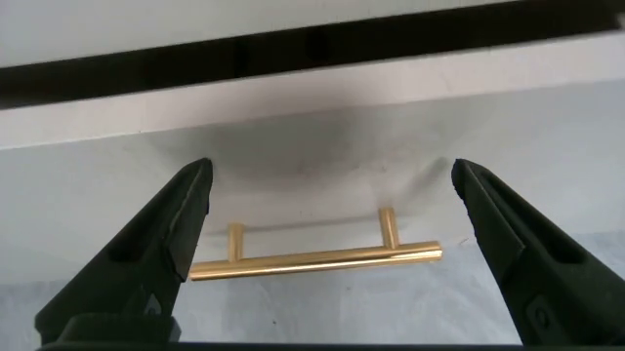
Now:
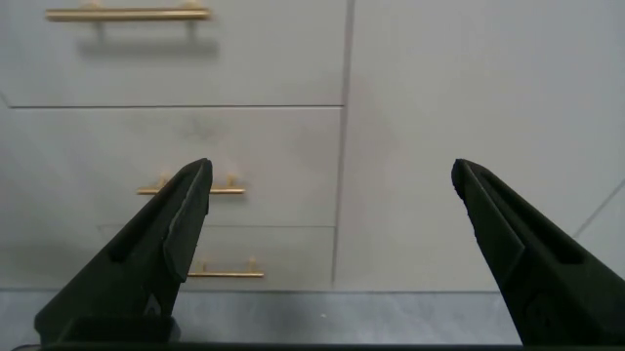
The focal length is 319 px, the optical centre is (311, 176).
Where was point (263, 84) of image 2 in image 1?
out of view
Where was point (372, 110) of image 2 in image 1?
out of view
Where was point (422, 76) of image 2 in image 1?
out of view
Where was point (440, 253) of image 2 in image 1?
out of view
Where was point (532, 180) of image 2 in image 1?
out of view
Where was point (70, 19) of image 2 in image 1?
out of view
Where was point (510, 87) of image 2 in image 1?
out of view
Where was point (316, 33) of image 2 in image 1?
out of view
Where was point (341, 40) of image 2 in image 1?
out of view
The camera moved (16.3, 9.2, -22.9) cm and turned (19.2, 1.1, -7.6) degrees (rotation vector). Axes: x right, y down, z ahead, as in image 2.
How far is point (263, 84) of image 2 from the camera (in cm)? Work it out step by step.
Match in image 1: out of view, so can't triangulate
Depth ≈ 33.5 cm
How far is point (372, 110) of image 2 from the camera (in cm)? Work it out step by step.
Match in image 1: out of view, so can't triangulate
Depth ≈ 35.4 cm
